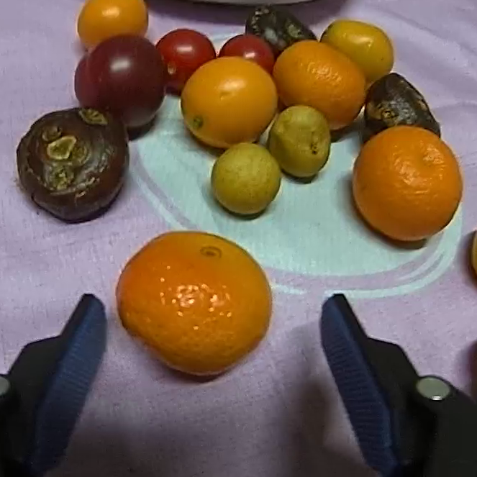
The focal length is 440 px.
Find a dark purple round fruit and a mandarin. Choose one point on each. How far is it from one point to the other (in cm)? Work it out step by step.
Dark purple round fruit: pixel (122, 81), depth: about 16.4 cm
Mandarin: pixel (192, 301), depth: about 10.7 cm
Offset across the image: about 7.4 cm
Depth offset = 16.4 - 10.7 = 5.7 cm
Distance = sqrt(offset across the image^2 + depth offset^2) = sqrt(7.4^2 + 5.7^2) = 9.3 cm
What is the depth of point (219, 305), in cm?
10.8
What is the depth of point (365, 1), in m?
0.31
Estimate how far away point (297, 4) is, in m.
0.29
